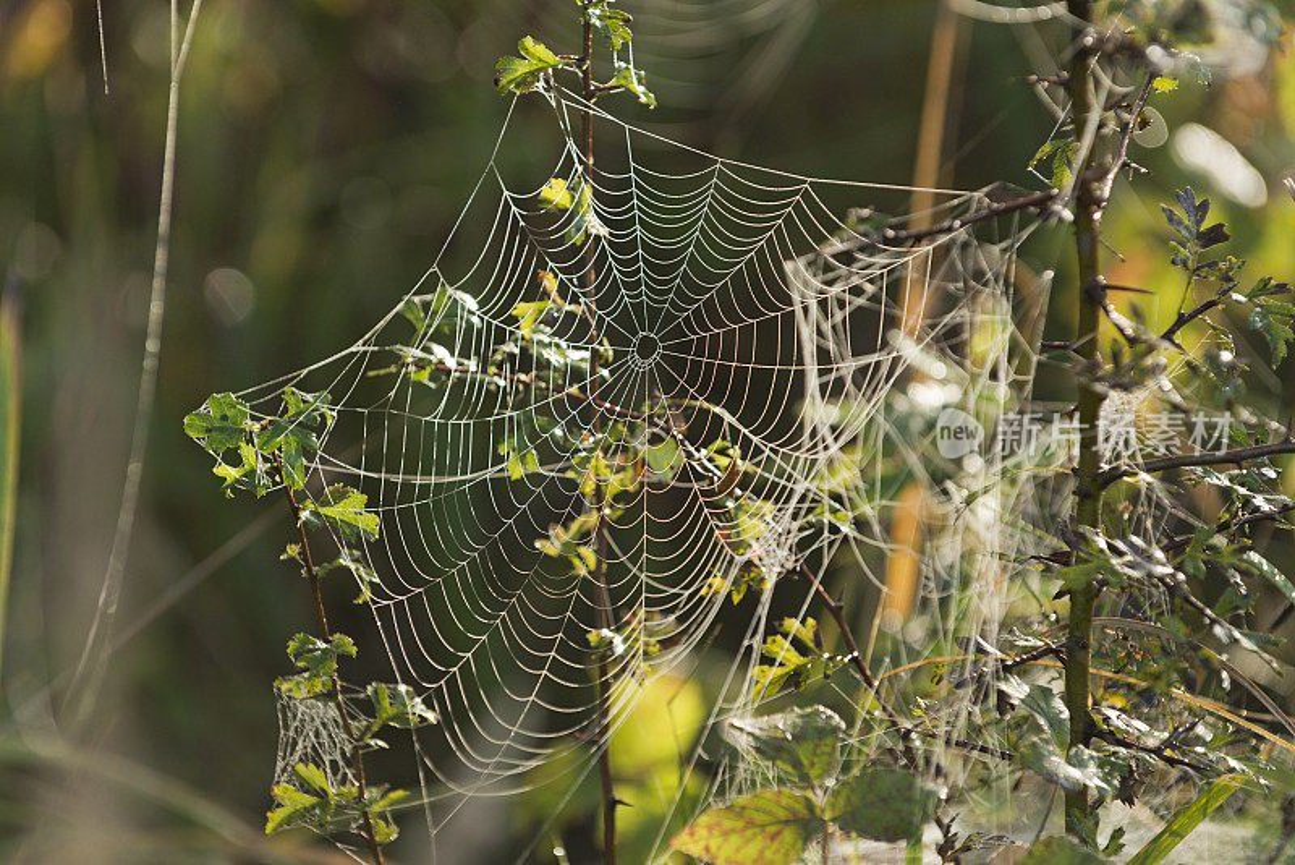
Prompt: What length does the thin branch located at (941, 225) have in cm?
Response: 9.0 cm

Prompt: Planning a pinch grasp on the thin branch located at (941, 225): how wide is it in cm?
Response: 0.4 cm

